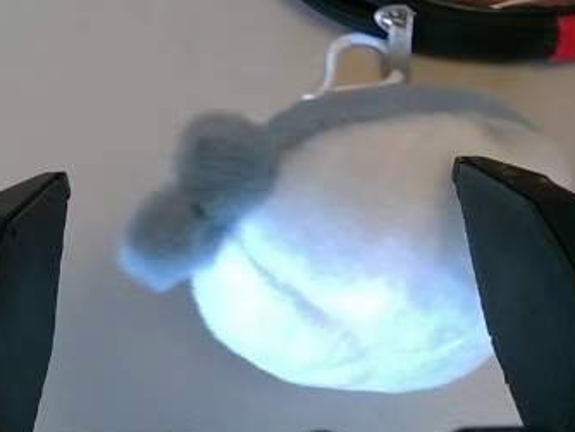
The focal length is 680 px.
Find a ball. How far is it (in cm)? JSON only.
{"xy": [369, 269], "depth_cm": 12.3}
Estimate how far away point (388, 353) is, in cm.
13.3
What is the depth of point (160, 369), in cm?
18.7
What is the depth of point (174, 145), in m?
0.22
